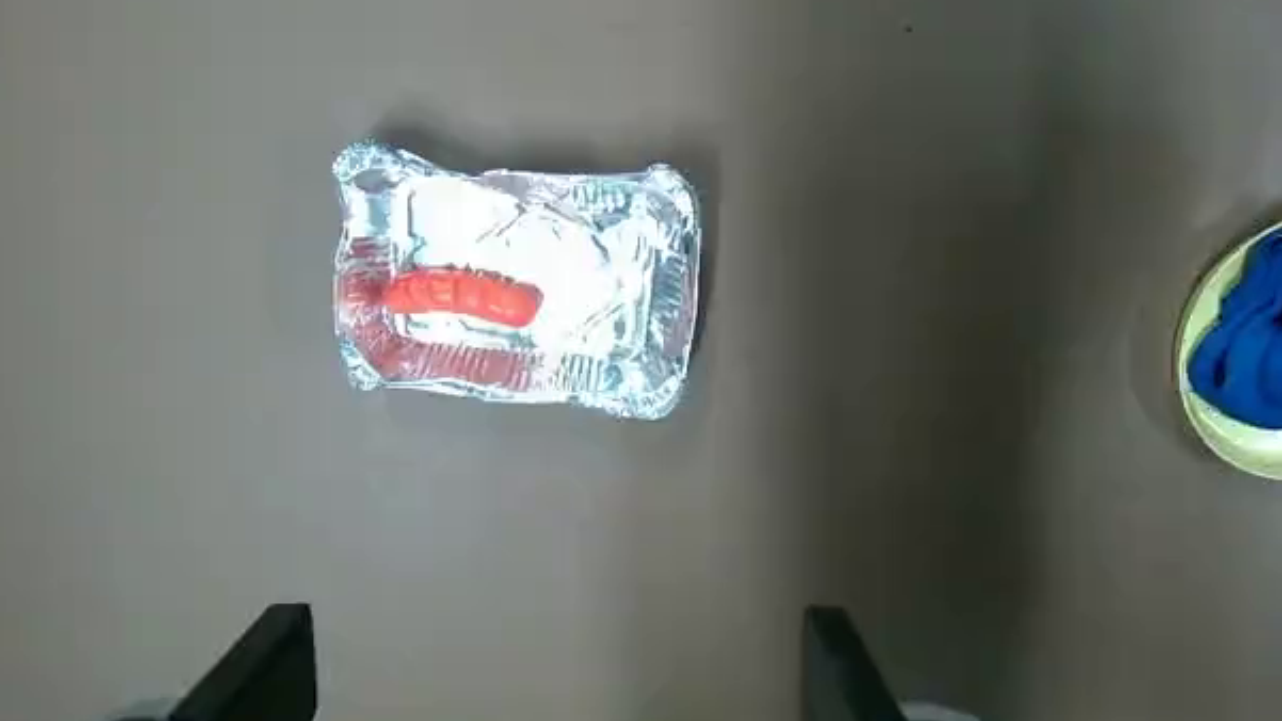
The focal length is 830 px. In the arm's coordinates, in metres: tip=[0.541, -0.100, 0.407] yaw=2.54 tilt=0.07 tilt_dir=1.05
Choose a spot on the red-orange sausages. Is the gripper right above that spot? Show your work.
Red-orange sausages: pixel (463, 297)
Going straight down, the gripper lands at: (601, 309)
Gap right in the picture ≈ -0.089 m
Gap up in the picture ≈ 0.008 m
Picture right, in the arm's axes = (cos(yaw), sin(yaw)) = (cos(2.54), sin(2.54)) = (-0.824, 0.566)
Picture up, in the arm's axes = (-sin(yaw), cos(yaw)) = (-0.566, -0.824)
Move = gap right × picture right + gap up × picture up = -0.089 × (-0.824, 0.566) + 0.008 × (-0.566, -0.824) = (0.069, -0.057) m
Goal = tip + move = (0.541, -0.100) + (0.069, -0.057) = (0.610, -0.157) m
Length of the move = √(0.069² + (-0.057)²) = 0.089 m
Lined up (within 0.02 m)? 0.089 ≥ 0.02, so no
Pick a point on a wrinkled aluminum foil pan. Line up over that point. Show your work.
Wrinkled aluminum foil pan: pixel (636, 308)
Going straight down, the gripper lands at: (601, 309)
Gap right in the picture ≈ 0.024 m
Gap up in the picture ≈ 0.001 m
Picture right, in the arm's axes = (cos(yaw), sin(yaw)) = (cos(2.54), sin(2.54)) = (-0.824, 0.566)
Picture up, in the arm's axes = (-sin(yaw), cos(yaw)) = (-0.566, -0.824)
Move = gap right × picture right + gap up × picture up = 0.024 × (-0.824, 0.566) + 0.001 × (-0.566, -0.824) = (-0.020, 0.013) m
Goal = tip + move = (0.541, -0.100) + (-0.020, 0.013) = (0.521, -0.087) m
Length of the move = √((-0.020)² + 0.013²) = 0.024 m
Lined up already (within 0.02 m)? 0.024 ≥ 0.02, so no
